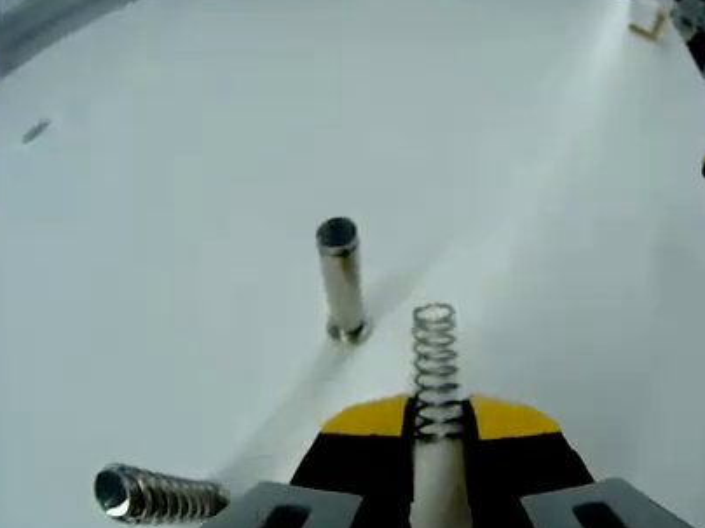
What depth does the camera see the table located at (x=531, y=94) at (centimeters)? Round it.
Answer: 26 centimeters
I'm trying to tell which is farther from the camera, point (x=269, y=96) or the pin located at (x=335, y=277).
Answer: point (x=269, y=96)
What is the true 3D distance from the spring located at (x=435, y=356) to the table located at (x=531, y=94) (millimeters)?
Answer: 241 millimeters
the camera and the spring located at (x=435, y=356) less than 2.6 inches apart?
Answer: no
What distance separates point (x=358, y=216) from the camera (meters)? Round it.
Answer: 0.18 meters
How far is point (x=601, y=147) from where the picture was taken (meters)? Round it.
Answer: 0.21 meters
